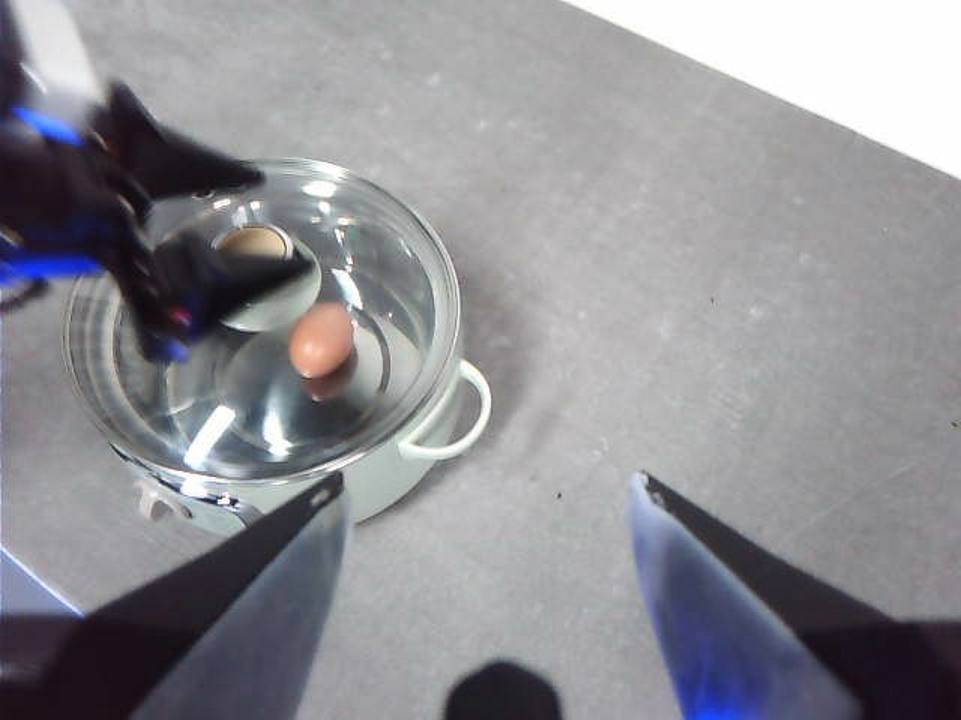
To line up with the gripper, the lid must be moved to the right in this image.
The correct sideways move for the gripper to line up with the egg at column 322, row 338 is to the left.
